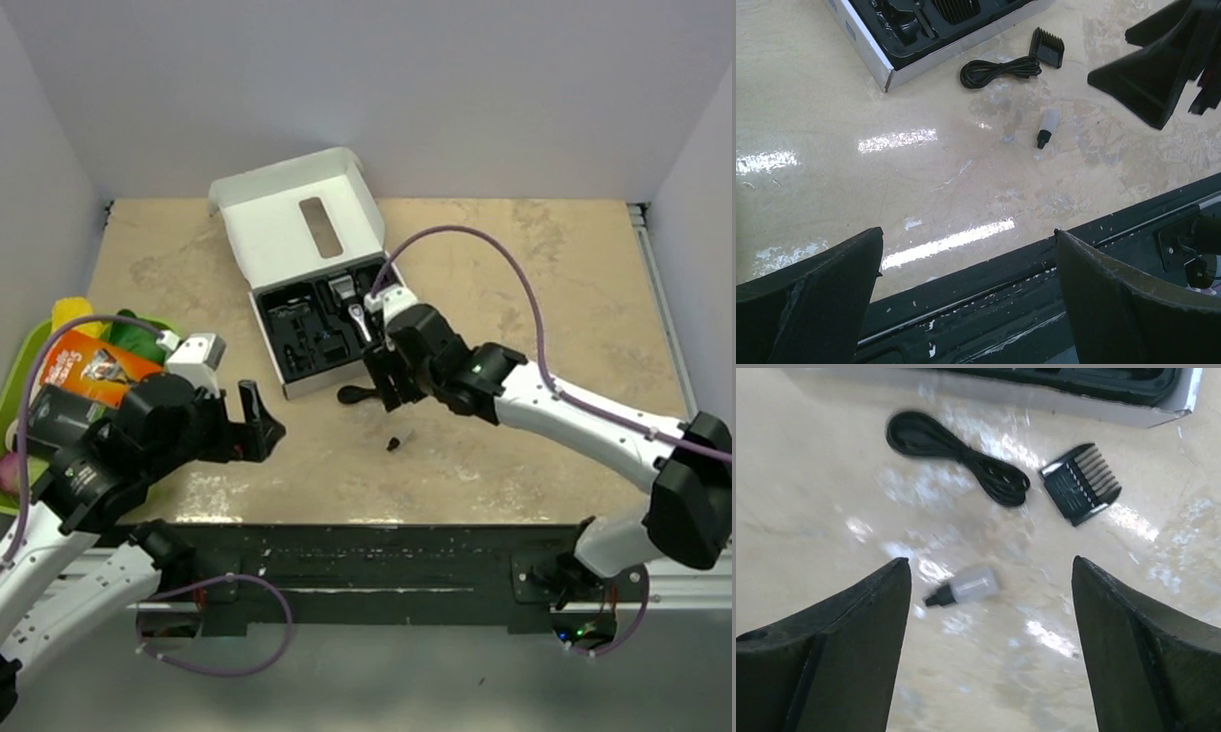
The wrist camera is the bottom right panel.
I'd like to know the width of the black comb attachment near (1081, 482). Roughly is fine.
Answer:
Approximately 2 inches.
Can you tell me whether the black cap near (941, 596) or the white box near (967, 374) is closer to the camera?
Answer:
The white box.
